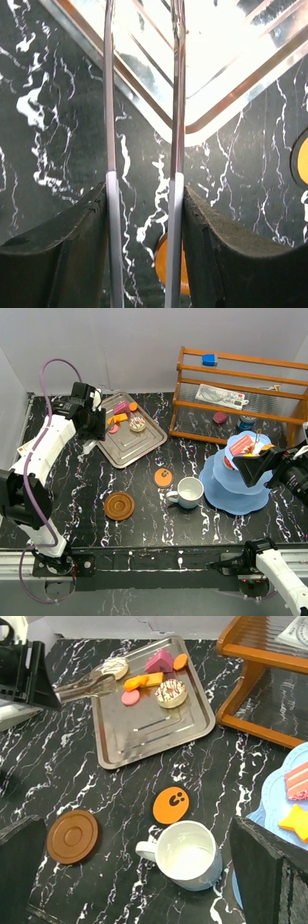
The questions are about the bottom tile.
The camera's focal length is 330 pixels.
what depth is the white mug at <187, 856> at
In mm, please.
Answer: 511
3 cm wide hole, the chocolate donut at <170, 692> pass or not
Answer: No.
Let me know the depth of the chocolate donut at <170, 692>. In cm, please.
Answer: 72
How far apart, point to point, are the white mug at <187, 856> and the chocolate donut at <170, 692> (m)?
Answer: 0.37
